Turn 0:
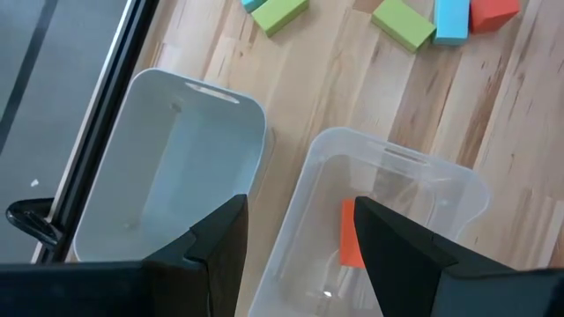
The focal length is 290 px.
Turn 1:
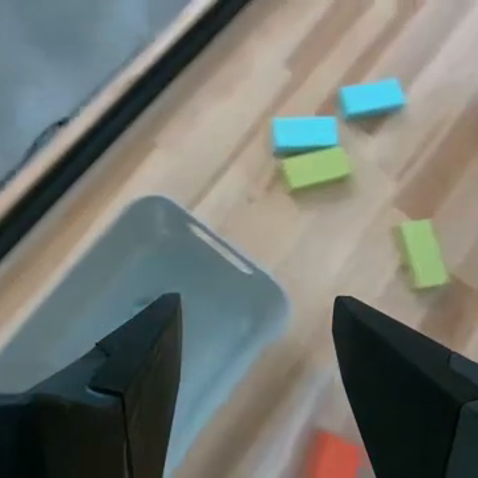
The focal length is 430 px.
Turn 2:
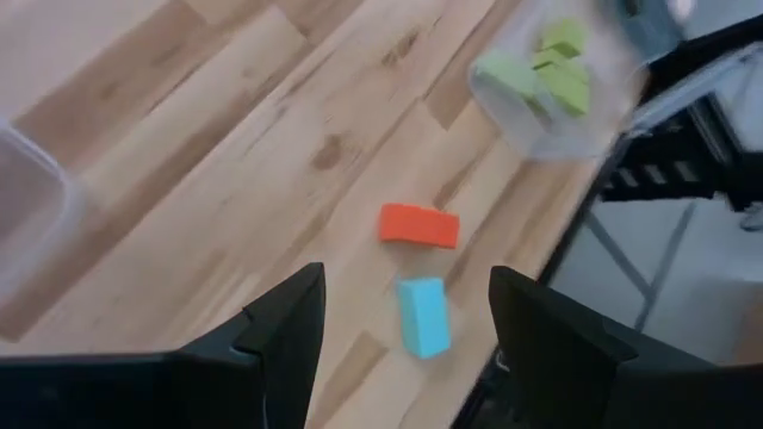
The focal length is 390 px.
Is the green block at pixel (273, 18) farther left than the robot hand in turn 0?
yes

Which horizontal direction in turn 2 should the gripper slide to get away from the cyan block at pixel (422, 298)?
left

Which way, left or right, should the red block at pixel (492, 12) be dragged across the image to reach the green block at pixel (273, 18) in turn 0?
left

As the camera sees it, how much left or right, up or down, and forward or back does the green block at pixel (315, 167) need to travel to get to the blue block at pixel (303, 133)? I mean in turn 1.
left by 1.0 centimetres / up by 3.3 centimetres / forward by 0.6 centimetres

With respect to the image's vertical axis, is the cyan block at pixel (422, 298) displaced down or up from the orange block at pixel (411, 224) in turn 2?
down

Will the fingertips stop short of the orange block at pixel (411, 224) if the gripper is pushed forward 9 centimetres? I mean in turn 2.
yes

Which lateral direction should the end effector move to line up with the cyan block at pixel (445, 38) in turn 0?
right

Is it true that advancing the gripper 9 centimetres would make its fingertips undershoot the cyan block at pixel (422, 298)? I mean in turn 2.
yes

